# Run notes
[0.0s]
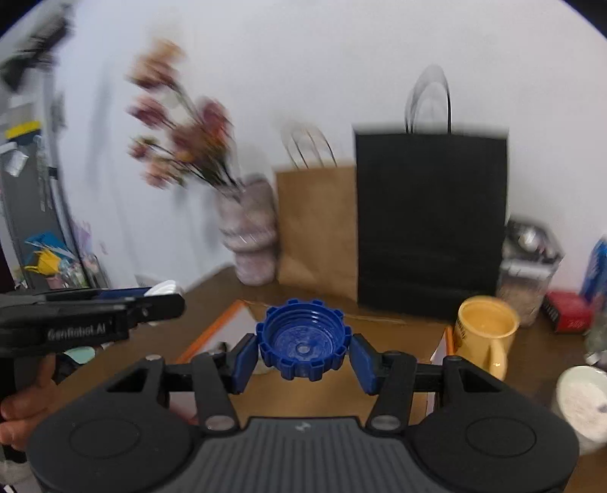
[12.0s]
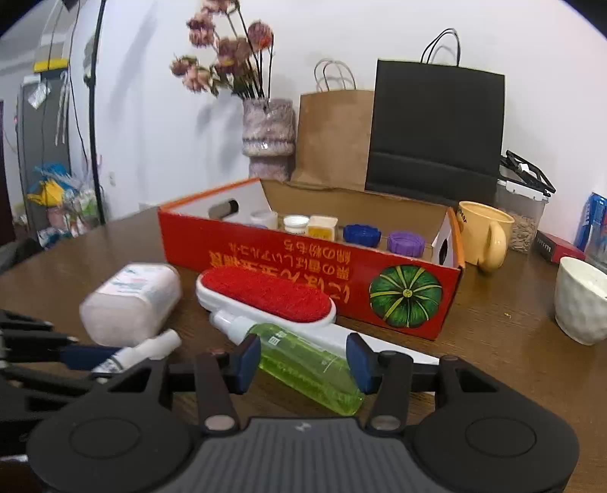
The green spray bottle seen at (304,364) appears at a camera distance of 16.1 centimetres.
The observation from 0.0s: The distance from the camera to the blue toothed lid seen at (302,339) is 15.0 centimetres.
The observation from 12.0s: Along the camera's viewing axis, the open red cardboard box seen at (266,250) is 25.0 centimetres out.
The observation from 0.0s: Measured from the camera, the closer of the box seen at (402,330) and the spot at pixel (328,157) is the box seen at (402,330).
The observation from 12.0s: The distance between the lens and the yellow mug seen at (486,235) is 32.8 centimetres.
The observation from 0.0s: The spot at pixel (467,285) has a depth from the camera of 41.2 centimetres.
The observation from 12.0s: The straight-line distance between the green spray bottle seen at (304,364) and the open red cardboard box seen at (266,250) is 12.1 centimetres.
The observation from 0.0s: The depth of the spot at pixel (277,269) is 68.5 centimetres.
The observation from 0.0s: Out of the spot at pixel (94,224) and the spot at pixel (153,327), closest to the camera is the spot at pixel (153,327).
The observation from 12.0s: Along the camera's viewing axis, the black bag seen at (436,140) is 42.3 centimetres out.
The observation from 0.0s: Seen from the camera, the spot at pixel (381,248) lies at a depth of 47.1 centimetres.
